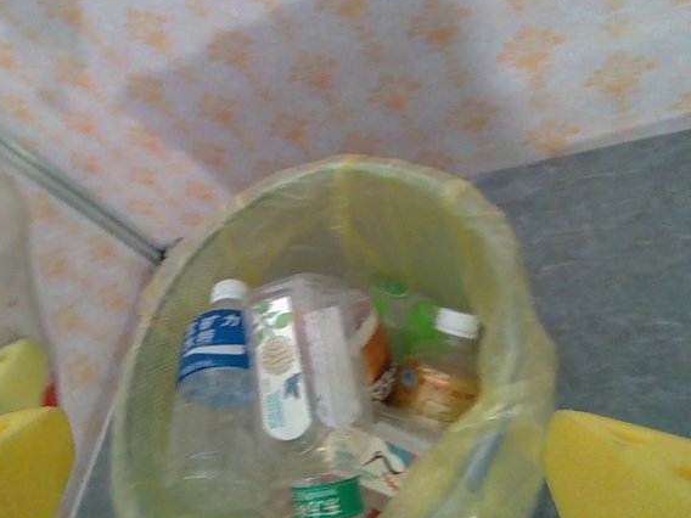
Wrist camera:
- Horizontally in the photo, is the path from the blue label @ x=213, y=354 to the green label @ x=327, y=500 to the right or to the left?
- Right
- Hey, the place where the white-capped bottle @ x=204, y=445 is: how would the bin @ x=505, y=294 have to move to get there, in the camera's left/right, up/down and forward/back?
- 5.9 inches to the left; 3.7 inches down; 2.5 inches forward
- As pictured, are the gripper fingers to the left or the right of the white label @ x=281, y=392?
- Right
- in the picture, is the green label @ x=327, y=500 down or up relative to the blue label @ x=213, y=354?
- Down
- Toward the white label @ x=281, y=392 in the image: is the green label @ x=327, y=500 moved up or down?
- Up
